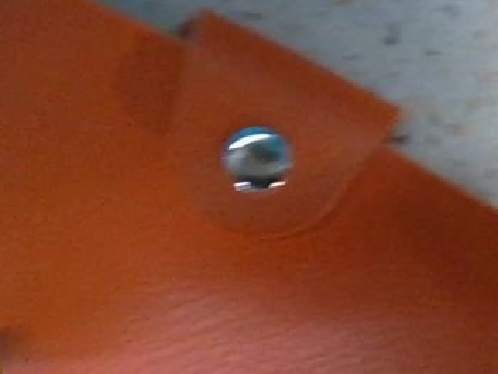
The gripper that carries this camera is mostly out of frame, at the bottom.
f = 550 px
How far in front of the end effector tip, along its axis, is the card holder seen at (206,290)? 1.0 cm.
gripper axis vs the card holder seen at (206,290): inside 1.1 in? Yes
